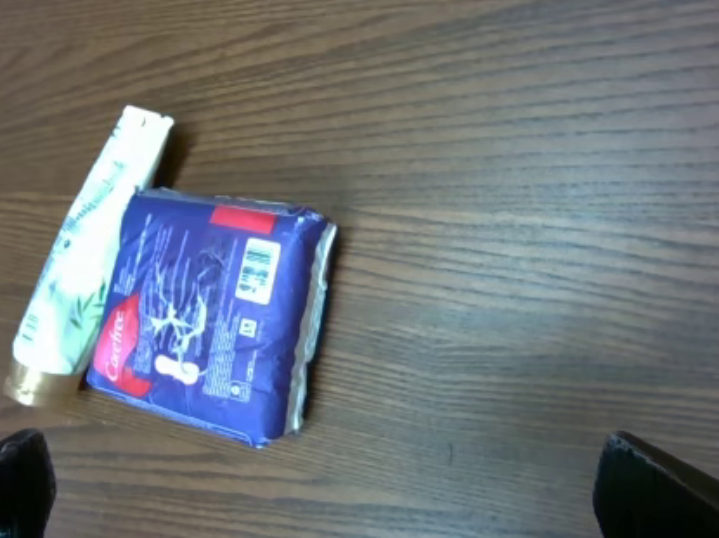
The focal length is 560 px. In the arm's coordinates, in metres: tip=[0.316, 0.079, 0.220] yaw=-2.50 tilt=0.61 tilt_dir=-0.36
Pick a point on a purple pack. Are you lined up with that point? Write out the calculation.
Purple pack: pixel (215, 300)
Spot straight below the gripper: (469, 347)
Offset right in the picture ≈ -0.125 m
Offset up in the picture ≈ 0.026 m
Picture right, in the arm's axes = (cos(yaw), sin(yaw)) = (cos(-2.50), sin(-2.50)) = (-0.801, -0.598)
Picture up, in the arm's axes = (-sin(yaw), cos(yaw)) = (0.598, -0.801)
Move = offset right · picture right + offset up · picture up = -0.125 · (-0.801, -0.598) + 0.026 · (0.598, -0.801) = (0.116, 0.054) m
New position = tip + move = (0.316, 0.079) + (0.116, 0.054) = (0.432, 0.133) m
Distance to move = √(0.116² + 0.054²) = 0.128 m
Lined up (within 0.02 m)? 0.128 ≥ 0.02, so no
